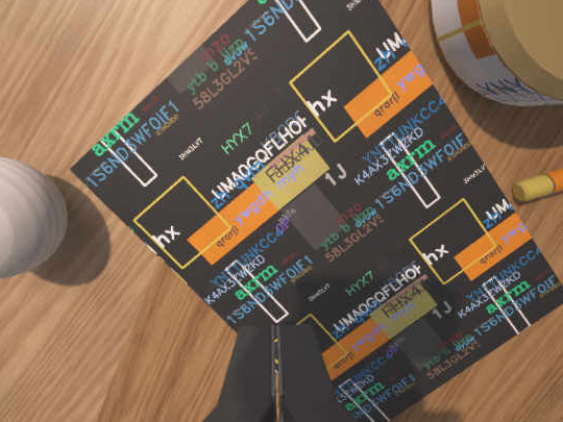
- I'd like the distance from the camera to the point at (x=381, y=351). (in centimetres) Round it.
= 15
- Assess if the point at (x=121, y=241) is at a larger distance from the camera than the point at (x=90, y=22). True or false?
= True
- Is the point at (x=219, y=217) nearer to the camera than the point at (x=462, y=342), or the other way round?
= point at (x=219, y=217)
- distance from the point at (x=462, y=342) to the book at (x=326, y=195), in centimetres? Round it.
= 9
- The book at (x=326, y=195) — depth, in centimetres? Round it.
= 13
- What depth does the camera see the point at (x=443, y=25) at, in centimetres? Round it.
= 12
